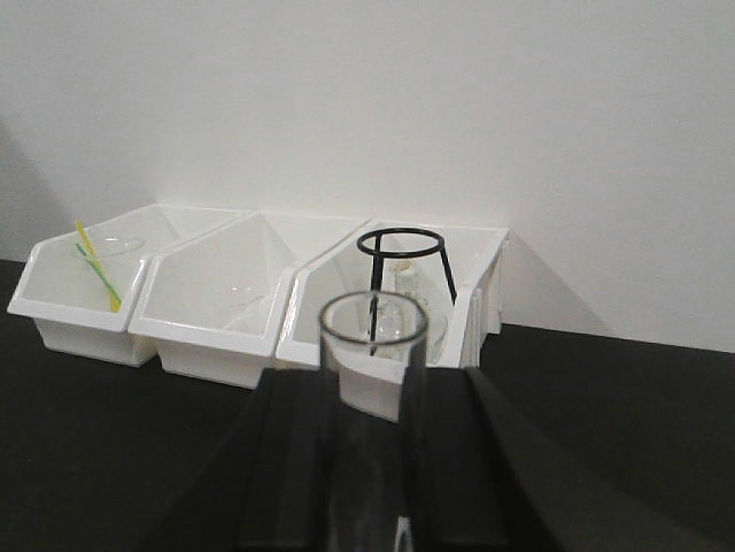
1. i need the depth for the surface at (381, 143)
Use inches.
24.7 inches.
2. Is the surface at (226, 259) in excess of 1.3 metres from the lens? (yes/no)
No.
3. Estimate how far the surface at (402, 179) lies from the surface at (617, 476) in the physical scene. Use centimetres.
35.9 centimetres.
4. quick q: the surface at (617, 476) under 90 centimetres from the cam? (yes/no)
Yes.
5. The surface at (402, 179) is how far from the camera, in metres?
0.633 metres.
